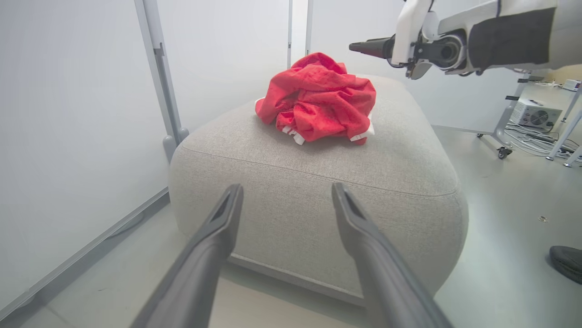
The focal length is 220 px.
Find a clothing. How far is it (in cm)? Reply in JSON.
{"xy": [318, 98], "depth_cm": 35.3}
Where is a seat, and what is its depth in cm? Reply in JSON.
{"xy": [409, 159], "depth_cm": 36.0}
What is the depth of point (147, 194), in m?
0.688
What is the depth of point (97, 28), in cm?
46.4
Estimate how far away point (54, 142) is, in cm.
43.3
